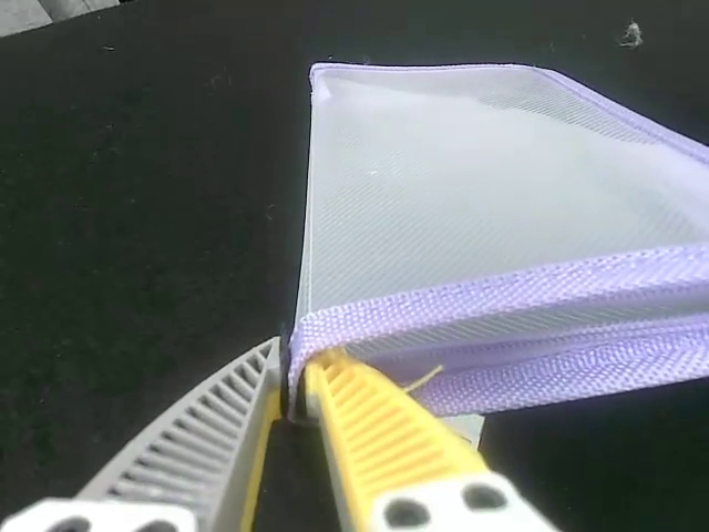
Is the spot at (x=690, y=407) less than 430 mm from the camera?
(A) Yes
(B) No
A
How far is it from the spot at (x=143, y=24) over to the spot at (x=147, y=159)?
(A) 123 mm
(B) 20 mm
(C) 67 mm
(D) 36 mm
A
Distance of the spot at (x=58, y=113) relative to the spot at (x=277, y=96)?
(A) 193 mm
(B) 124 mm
B
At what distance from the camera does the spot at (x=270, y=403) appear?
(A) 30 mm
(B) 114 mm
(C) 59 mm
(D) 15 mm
B
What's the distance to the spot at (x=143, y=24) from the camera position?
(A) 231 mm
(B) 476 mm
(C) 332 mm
C
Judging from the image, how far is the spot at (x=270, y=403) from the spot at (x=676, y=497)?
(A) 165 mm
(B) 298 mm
A
